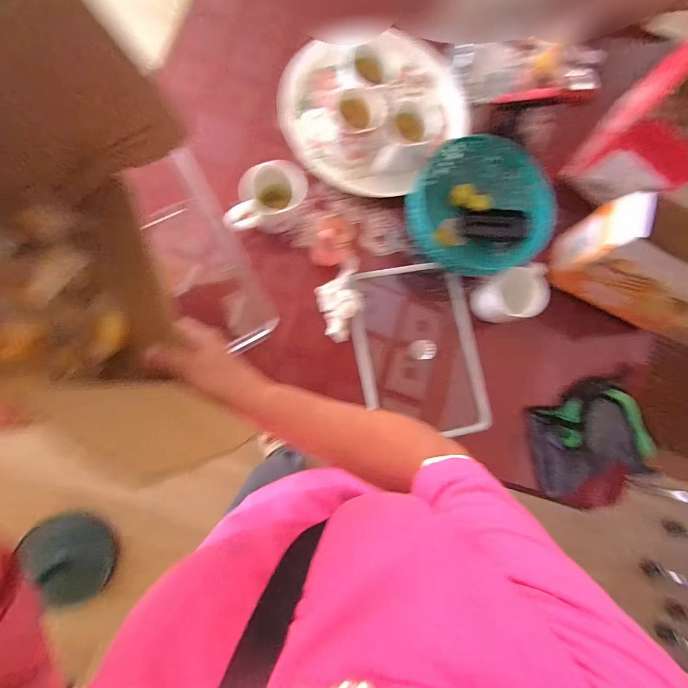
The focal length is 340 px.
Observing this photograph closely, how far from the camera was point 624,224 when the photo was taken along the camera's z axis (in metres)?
0.494

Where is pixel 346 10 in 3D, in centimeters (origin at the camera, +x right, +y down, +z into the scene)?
(1.4, -190.1, 196.0)

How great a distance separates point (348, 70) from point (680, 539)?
1.935m

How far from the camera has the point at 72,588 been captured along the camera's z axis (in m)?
1.058

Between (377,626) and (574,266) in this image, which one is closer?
(377,626)

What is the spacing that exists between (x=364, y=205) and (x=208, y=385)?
0.426 meters

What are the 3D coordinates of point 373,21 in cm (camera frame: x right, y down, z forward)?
(16.4, -179.1, 191.5)

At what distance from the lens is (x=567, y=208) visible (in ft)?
2.208

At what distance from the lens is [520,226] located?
56.7cm

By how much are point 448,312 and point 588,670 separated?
19.23 inches

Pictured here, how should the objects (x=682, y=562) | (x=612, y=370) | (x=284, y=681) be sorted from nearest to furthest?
(x=284, y=681), (x=612, y=370), (x=682, y=562)

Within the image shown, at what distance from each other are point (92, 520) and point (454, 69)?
1577 mm

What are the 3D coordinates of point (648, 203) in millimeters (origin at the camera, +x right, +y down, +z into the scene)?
(423, -195, 478)

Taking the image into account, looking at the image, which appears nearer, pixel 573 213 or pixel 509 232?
pixel 509 232

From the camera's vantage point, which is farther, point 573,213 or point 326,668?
point 573,213

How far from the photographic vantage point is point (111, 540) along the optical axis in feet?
3.790

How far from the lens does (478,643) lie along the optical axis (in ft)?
0.578

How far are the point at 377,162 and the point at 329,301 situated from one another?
240mm

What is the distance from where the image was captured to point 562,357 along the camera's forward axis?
2.242 ft

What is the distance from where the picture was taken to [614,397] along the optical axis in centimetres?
58.9

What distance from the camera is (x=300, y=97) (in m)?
0.600

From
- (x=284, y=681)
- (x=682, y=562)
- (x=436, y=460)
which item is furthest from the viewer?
(x=682, y=562)

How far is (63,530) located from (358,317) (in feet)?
3.978
